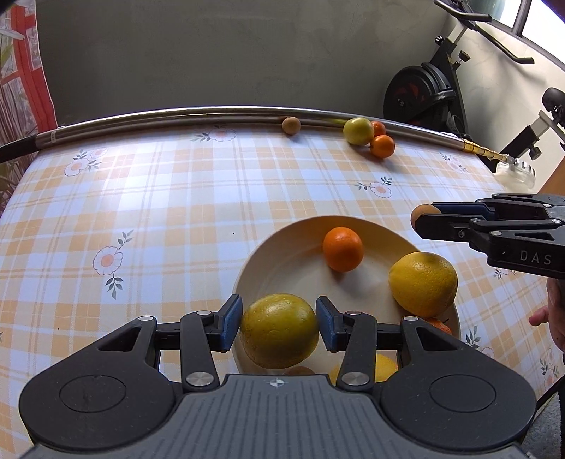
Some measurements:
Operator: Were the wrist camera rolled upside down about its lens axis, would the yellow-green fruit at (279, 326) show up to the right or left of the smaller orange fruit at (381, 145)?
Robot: right
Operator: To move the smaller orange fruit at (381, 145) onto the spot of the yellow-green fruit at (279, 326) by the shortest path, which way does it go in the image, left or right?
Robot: left
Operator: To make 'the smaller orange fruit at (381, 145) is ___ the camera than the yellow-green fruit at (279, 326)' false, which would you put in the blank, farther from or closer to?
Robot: closer to
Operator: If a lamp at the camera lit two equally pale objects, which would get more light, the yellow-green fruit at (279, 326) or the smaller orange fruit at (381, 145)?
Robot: the yellow-green fruit
